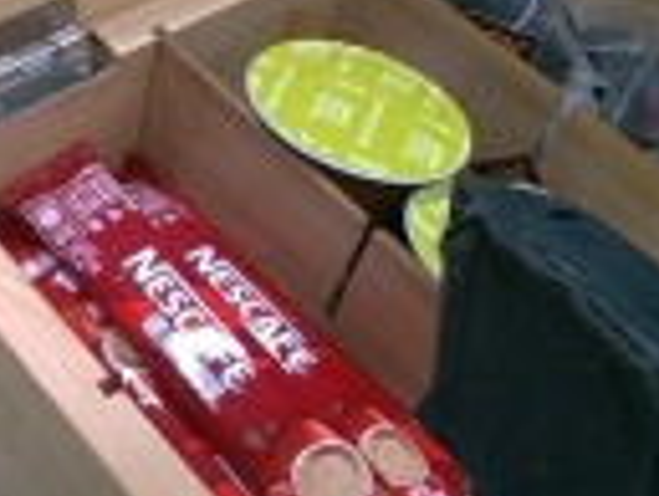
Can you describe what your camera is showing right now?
A wooden box with dividers holds red sachets on one side and round items with lime-green lids on the other, with a dark object in front on the right.
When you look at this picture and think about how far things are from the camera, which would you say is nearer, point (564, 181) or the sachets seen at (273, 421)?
sachets seen at (273, 421)
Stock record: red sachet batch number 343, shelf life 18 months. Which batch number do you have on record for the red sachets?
The red sachets are recorded as batch number 343.
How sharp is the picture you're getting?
It's rather blurry and low in detail, though the larger lettering can still be read.
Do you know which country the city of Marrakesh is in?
Marrakesh is in Morocco.
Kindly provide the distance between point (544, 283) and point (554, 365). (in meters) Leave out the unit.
0.006
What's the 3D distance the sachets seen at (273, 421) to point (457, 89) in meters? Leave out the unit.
0.114
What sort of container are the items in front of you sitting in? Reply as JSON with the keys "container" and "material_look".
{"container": "box with divided compartments", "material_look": "wooden"}
